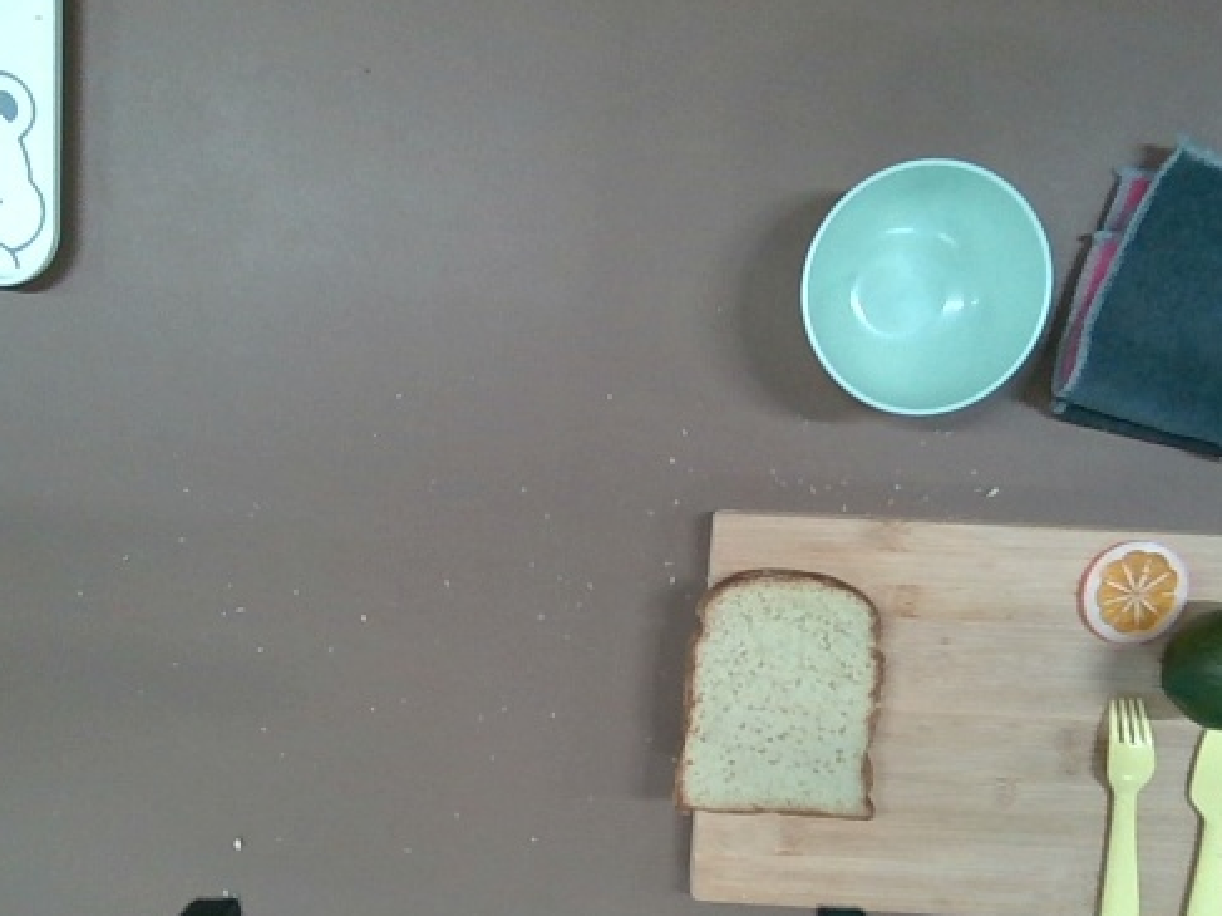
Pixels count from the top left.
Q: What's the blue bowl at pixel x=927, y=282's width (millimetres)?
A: 118 millimetres.
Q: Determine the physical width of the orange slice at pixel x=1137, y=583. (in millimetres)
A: 57 millimetres.
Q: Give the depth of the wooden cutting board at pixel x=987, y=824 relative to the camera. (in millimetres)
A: 567 millimetres.
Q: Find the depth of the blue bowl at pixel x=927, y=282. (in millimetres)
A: 503 millimetres.
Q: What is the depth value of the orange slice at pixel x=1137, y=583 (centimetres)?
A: 52.7 centimetres.
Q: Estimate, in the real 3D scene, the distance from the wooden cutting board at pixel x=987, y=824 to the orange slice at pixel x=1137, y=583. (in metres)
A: 0.162 metres.
